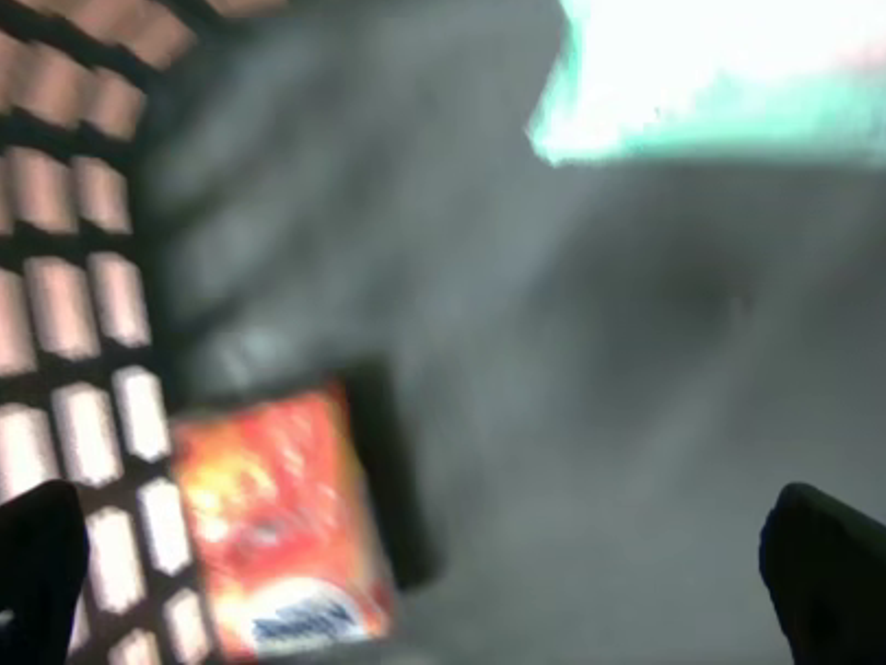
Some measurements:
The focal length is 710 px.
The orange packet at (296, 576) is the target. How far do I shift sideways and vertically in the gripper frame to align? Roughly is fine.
You'd move 4 cm to the left and 9 cm down.

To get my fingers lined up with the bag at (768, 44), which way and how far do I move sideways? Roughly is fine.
I'd say 9 cm to the right.

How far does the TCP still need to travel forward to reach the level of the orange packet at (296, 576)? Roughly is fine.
About 7 cm.

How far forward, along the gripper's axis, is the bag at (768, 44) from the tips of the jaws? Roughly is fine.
11 cm along the approach axis.

